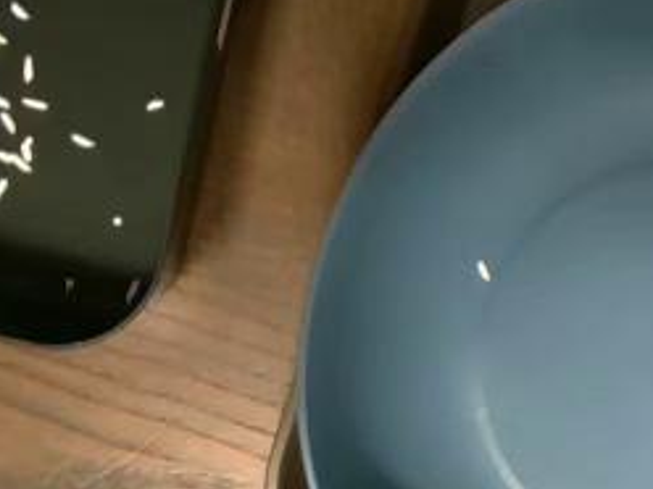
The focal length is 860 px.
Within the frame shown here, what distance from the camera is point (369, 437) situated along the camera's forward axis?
21.4 centimetres

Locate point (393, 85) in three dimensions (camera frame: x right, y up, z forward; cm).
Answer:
(1.9, 4.4, 24.3)

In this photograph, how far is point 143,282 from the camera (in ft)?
0.803

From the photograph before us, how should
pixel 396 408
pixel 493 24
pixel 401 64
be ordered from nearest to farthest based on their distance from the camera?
pixel 493 24, pixel 396 408, pixel 401 64

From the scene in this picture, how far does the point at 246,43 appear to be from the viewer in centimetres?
24.8

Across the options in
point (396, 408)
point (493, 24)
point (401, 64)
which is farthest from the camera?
point (401, 64)

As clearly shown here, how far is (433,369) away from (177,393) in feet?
0.238

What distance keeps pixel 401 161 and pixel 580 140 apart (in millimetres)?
60

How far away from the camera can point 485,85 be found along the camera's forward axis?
206 mm

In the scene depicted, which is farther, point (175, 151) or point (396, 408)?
point (175, 151)

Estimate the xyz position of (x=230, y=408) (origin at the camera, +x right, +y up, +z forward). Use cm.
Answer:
(-2.6, -4.7, 24.4)

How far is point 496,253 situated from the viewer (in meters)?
0.233

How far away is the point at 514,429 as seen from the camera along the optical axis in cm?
23.2

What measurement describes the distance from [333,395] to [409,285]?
3.8 cm

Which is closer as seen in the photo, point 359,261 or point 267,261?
point 359,261

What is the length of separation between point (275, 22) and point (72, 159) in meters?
0.067

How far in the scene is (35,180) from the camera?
25.1 centimetres

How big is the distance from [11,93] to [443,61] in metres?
0.126

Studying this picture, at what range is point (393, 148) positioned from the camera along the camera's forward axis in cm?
19.7

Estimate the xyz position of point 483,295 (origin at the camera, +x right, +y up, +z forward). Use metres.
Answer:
(0.044, -0.014, 0.234)

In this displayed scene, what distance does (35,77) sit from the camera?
0.827 ft

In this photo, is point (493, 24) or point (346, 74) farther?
point (346, 74)

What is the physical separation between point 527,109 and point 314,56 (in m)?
0.063
